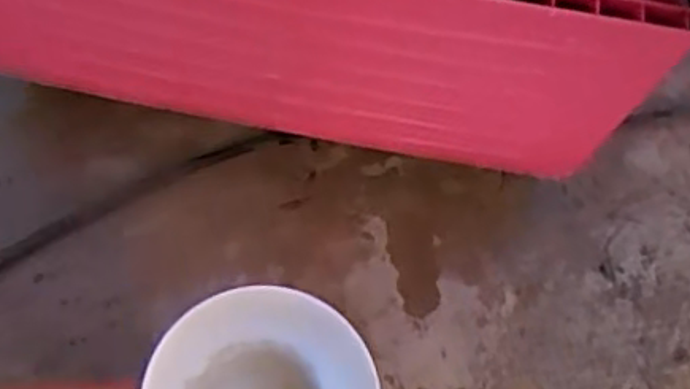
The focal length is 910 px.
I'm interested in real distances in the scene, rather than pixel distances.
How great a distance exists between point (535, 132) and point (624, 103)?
7.2 cm

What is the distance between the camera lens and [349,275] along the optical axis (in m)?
0.799

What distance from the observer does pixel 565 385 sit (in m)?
0.806

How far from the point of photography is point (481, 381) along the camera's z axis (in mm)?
796

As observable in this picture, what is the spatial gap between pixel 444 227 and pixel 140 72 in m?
0.311

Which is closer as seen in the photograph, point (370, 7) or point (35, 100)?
point (370, 7)

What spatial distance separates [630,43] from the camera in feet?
1.901

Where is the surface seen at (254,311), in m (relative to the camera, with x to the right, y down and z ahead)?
(-0.058, 0.074, 0.585)

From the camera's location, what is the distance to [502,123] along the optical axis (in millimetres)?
695

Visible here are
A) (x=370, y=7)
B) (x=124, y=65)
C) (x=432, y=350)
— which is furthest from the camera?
(x=432, y=350)

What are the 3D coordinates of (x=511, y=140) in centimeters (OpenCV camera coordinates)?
(13.0, -4.3, 71.5)

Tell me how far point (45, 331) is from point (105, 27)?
27.3cm

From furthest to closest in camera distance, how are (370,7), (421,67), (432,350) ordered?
(432,350), (421,67), (370,7)

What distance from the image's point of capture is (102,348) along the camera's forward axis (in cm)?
77.8

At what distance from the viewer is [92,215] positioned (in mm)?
788

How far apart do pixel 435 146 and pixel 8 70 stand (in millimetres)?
366

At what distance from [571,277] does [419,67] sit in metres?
0.297

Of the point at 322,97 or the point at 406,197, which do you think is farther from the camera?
the point at 406,197

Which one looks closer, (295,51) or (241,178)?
(295,51)

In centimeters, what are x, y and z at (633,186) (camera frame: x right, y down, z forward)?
(27.4, -0.9, 87.7)

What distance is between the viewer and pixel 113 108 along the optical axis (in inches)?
32.41

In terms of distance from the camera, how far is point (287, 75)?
2.247 ft

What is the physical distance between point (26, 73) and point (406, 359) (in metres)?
0.404
